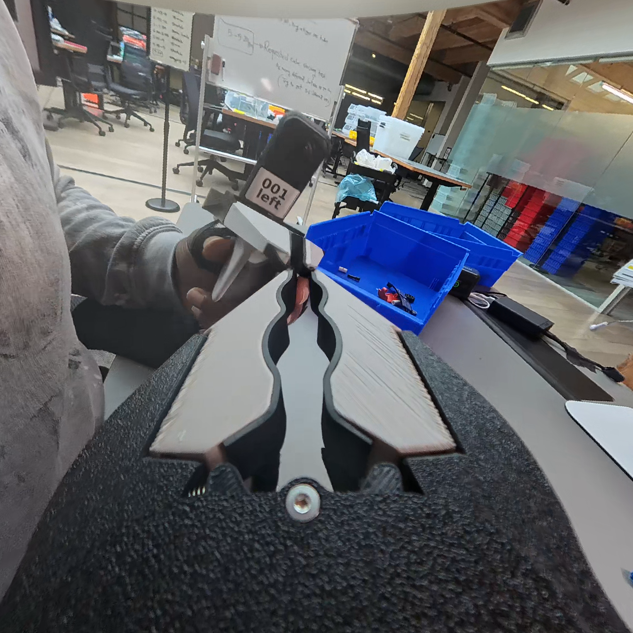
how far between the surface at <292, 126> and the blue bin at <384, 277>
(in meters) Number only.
0.44
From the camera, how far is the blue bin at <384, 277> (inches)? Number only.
25
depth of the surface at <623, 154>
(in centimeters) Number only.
343
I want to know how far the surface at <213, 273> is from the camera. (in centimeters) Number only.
24
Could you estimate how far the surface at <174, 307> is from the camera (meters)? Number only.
0.31
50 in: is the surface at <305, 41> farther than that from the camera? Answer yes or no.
yes
